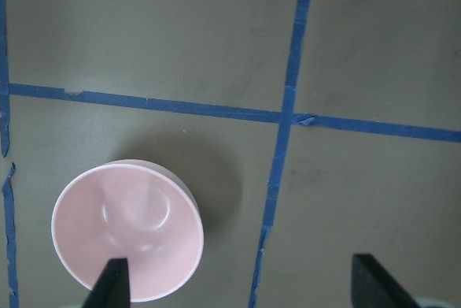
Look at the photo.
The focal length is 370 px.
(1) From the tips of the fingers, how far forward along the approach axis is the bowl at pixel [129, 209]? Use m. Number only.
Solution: 0.168
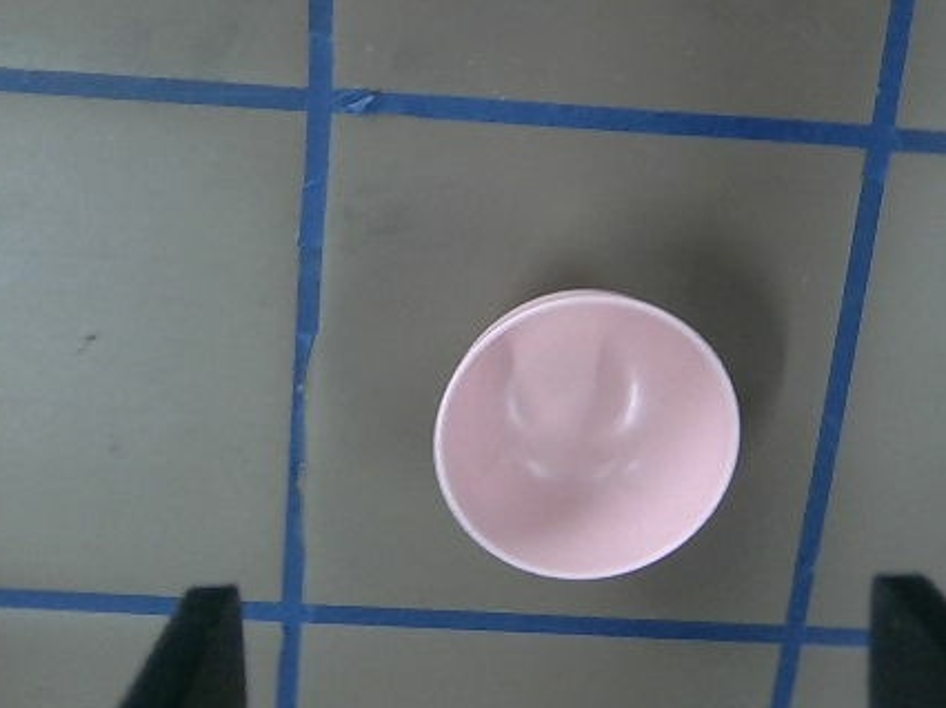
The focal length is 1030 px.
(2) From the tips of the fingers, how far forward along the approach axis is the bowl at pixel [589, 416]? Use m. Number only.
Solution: 0.292
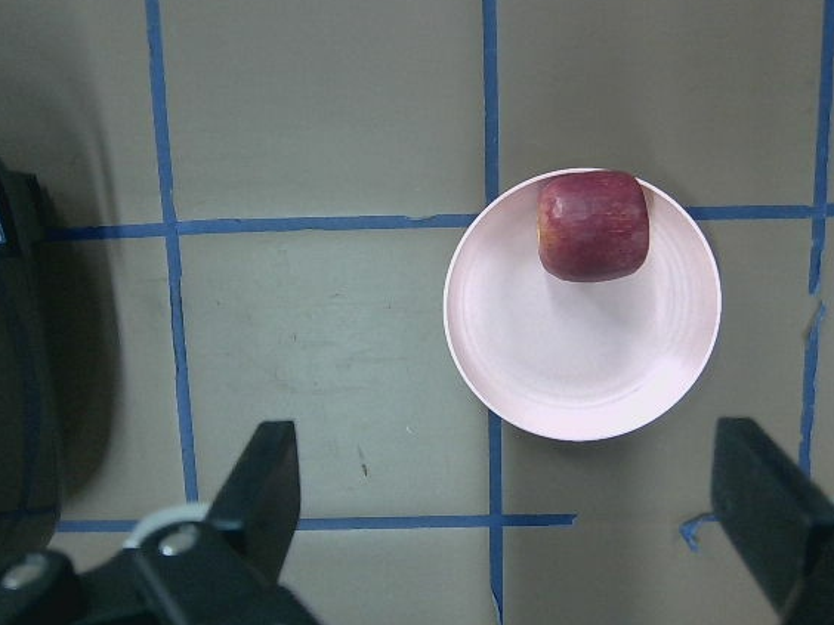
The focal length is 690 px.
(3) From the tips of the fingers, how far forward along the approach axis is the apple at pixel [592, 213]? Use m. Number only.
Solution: 0.286
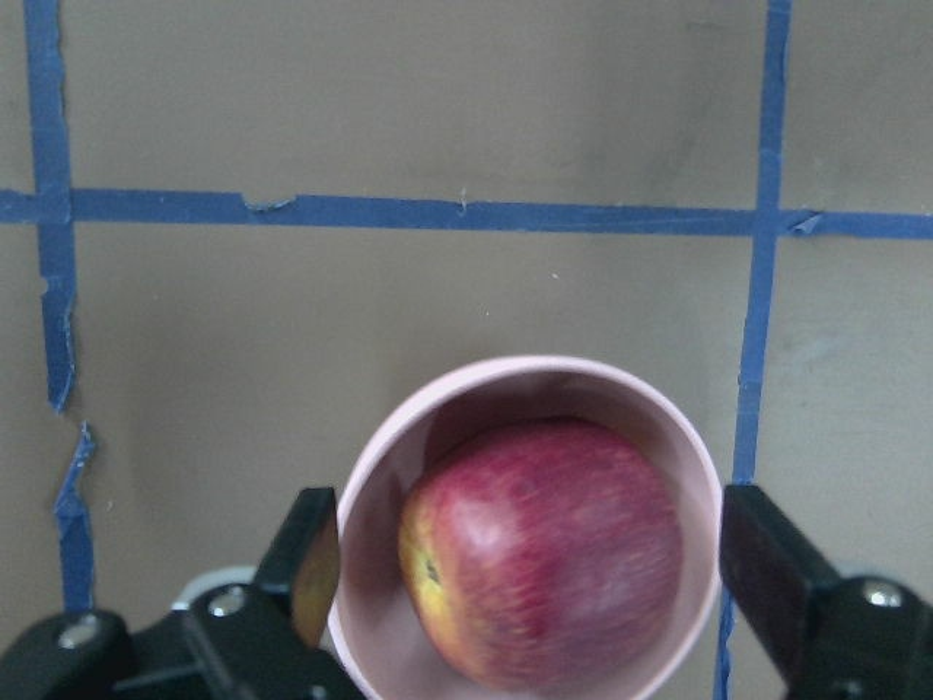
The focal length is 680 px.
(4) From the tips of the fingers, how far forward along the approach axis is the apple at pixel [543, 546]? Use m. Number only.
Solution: 0.018
